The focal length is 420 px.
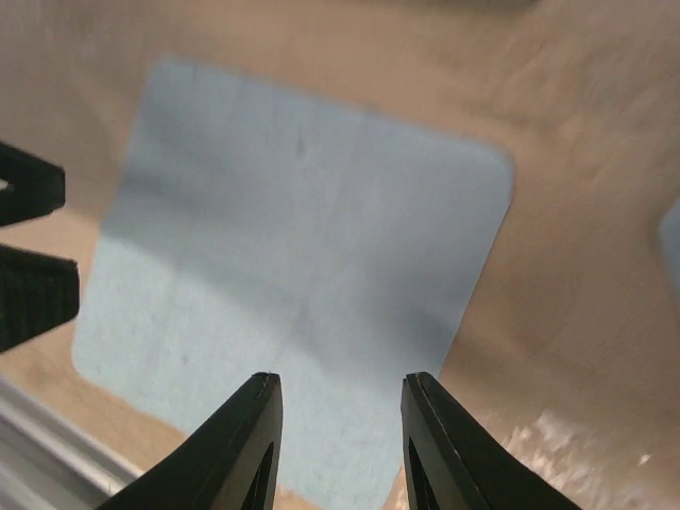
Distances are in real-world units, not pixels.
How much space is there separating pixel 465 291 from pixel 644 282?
0.050 m

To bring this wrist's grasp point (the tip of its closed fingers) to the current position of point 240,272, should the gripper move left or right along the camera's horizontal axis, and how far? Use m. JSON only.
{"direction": "left", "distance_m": 0.037}

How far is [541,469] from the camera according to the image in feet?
0.421

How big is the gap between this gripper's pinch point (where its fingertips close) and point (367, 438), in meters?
0.057

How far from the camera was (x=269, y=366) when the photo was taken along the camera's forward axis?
151 millimetres

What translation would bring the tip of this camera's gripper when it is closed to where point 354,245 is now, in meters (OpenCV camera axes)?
(0.004, -0.036, 0.046)

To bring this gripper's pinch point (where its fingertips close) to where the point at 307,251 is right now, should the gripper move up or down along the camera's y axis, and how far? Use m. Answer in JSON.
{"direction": "up", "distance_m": 0.034}

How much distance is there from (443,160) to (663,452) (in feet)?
0.352

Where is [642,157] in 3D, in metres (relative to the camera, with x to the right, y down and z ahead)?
(0.087, -0.027, 0.119)

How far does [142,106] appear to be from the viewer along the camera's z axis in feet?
0.530

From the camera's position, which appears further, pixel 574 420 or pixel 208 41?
pixel 208 41

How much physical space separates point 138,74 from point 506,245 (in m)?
0.151

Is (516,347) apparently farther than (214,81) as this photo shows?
No

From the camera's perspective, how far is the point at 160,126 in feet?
0.523

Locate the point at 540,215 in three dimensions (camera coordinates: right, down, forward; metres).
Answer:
(0.061, -0.012, 0.126)

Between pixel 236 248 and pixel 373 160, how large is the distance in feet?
0.193

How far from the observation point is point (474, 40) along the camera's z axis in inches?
5.10

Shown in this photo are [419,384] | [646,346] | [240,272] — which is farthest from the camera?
[240,272]

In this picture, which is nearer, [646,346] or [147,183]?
[646,346]

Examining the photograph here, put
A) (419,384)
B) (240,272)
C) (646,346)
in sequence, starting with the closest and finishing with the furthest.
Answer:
1. (419,384)
2. (646,346)
3. (240,272)

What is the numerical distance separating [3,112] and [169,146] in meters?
0.086

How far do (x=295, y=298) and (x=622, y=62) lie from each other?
0.407 ft

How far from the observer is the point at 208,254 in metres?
0.156

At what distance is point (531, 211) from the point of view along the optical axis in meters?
0.127

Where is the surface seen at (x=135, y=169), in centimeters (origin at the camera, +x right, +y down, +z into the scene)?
(-8.1, -3.3, 16.3)

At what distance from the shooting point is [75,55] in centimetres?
16.9

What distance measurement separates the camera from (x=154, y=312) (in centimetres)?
16.3
